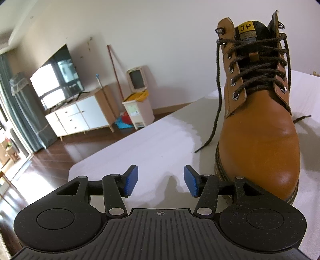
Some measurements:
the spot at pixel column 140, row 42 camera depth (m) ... 1.6
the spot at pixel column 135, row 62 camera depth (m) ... 1.7
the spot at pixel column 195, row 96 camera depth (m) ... 1.8
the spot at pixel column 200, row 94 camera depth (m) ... 1.8
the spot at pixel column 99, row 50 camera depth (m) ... 1.7
